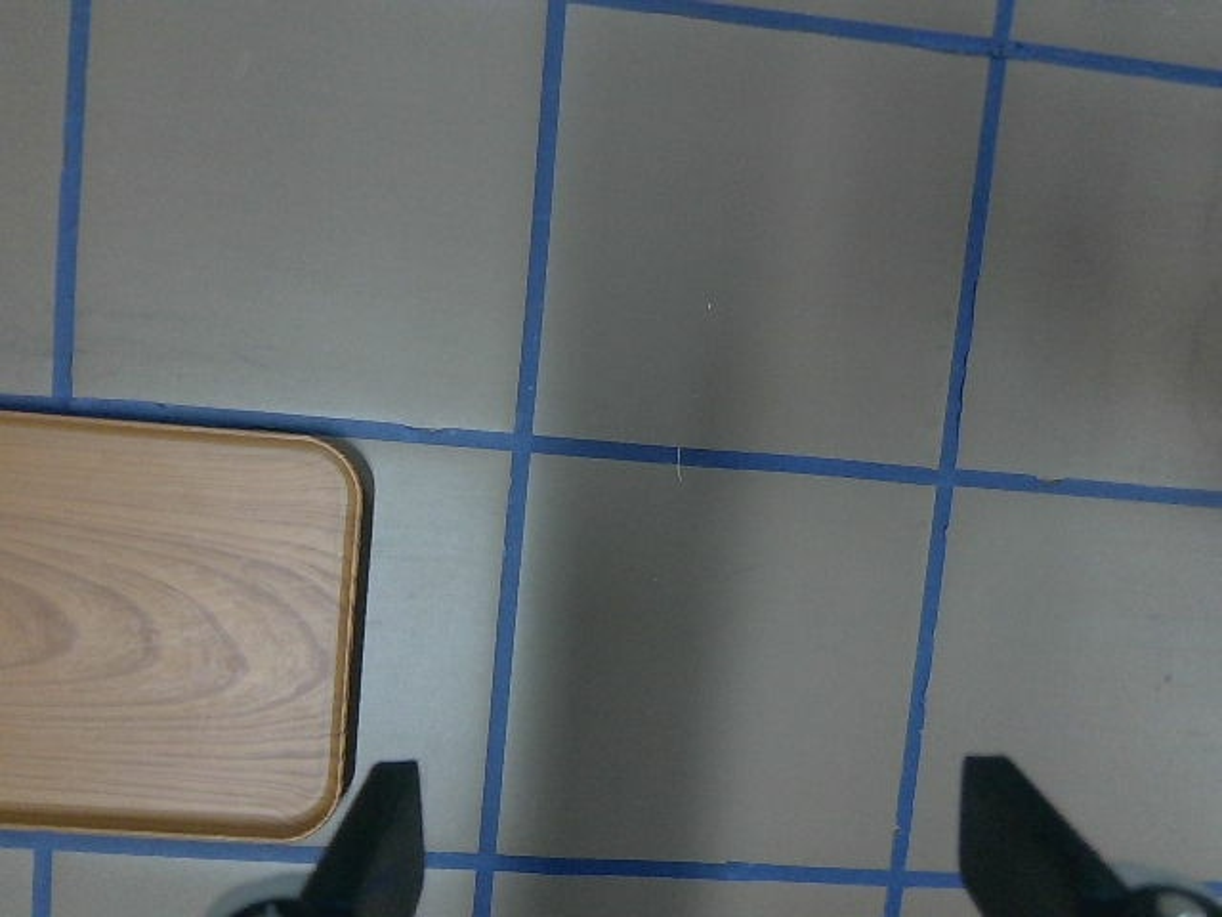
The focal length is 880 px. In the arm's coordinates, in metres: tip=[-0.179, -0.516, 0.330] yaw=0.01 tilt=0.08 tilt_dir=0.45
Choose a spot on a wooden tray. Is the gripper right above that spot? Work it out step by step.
Wooden tray: at (180, 562)
Going straight down, the gripper lands at: (594, 523)
Offset right in the picture ≈ -0.223 m
Offset up in the picture ≈ -0.018 m
Picture right, in the arm's axes = (cos(yaw), sin(yaw)) = (cos(0.01), sin(0.01)) = (1.000, 0.010)
Picture up, in the arm's axes = (-sin(yaw), cos(yaw)) = (-0.010, 1.000)
Move = offset right × picture right + offset up × picture up = -0.223 × (1.000, 0.010) + (-0.018) × (-0.010, 1.000) = (-0.223, -0.020) m
Target = tip + move = (-0.179, -0.516) + (-0.223, -0.020) = (-0.402, -0.536) m
Distance to move = √((-0.223)² + (-0.020)²) = 0.224 m
Lined up (within 0.02 m)? 0.224 ≥ 0.02, so no
